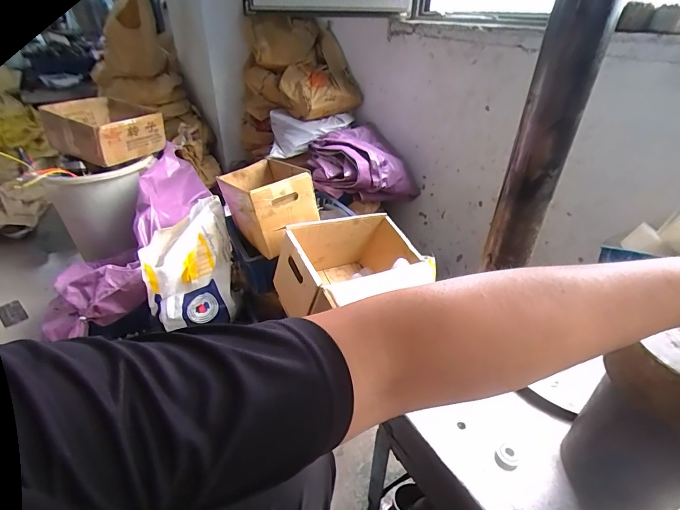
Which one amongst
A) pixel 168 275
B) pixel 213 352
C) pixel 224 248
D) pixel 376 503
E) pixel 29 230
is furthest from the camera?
pixel 29 230

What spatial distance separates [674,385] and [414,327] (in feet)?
0.98

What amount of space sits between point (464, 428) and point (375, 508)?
394 millimetres

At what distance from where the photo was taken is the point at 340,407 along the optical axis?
23.1 cm

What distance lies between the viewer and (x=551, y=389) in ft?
1.94

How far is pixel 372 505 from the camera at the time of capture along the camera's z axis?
2.667ft

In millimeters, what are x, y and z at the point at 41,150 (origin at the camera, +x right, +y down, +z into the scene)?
(-1684, -592, 2081)

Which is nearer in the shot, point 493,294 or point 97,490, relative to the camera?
point 97,490

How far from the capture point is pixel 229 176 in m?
1.17

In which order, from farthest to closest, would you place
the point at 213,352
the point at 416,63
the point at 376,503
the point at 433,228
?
the point at 433,228
the point at 416,63
the point at 376,503
the point at 213,352

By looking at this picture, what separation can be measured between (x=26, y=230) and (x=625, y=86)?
2.32m

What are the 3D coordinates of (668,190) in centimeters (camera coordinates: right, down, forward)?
(72.6, -14.2, 81.6)

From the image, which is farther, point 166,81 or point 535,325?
point 166,81

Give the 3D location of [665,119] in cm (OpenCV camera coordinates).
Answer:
(68.6, -28.6, 77.7)

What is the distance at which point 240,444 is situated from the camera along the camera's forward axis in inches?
8.24

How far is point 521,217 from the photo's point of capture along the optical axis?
50.1 centimetres

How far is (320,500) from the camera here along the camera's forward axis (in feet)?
1.58

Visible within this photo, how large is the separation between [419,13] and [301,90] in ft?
1.76

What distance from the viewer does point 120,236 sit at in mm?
1442

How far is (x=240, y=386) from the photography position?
0.21 m

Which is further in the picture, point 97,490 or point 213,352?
point 213,352

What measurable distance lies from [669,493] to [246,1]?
1.40 meters

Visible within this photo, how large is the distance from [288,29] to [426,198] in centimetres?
86.7
